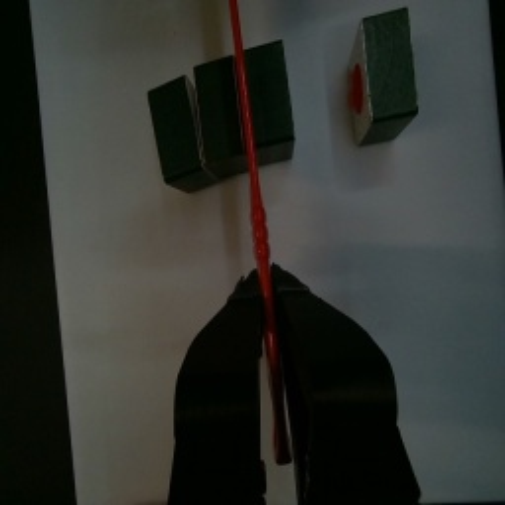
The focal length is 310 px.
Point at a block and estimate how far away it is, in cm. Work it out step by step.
Location: (172, 103)
Opposite edges: (157, 141), (197, 132)
Apparent size = sqrt((197 - 157)^2 + (141 - 132)^2) = 41 px
Physical size ≈ 2.1 cm
Depth = focal length * physical size / apparent size = 310 * 2.1 / 41 = 15.9 cm
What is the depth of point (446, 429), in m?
0.170
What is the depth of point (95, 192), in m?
0.196
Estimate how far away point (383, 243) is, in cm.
17.1
